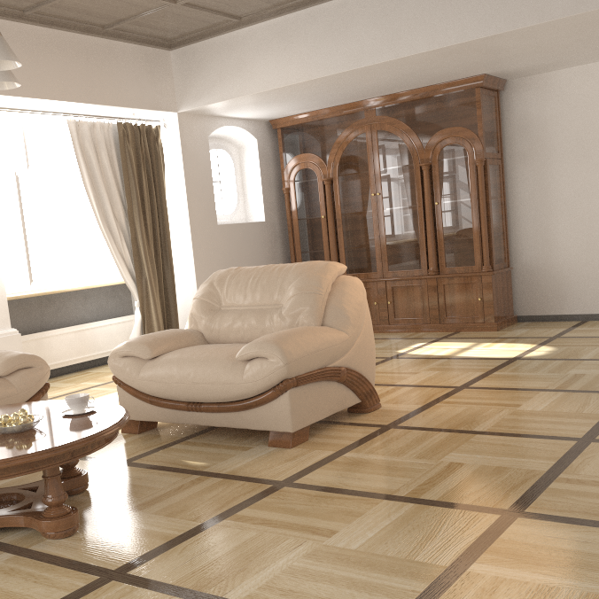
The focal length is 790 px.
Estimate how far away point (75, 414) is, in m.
3.42
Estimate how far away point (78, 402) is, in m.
3.38
